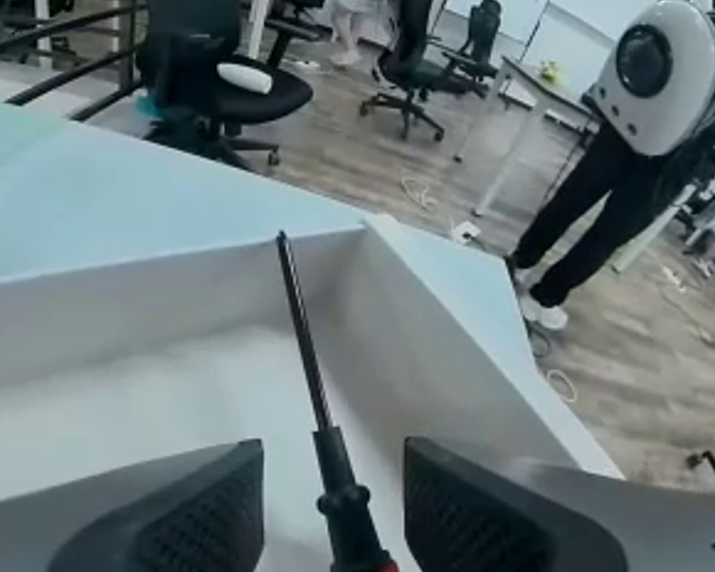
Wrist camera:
The distance from the camera to the spot at pixel x=496, y=43 is 4.19 metres.
In this image, the depth of the spot at pixel x=533, y=11 is roughly 3.83 metres.
From the viewpoint of this photo, the spot at pixel x=166, y=104 is 1.06 metres away.
In this image, the depth of the spot at pixel x=383, y=67 is roughly 2.35 metres.
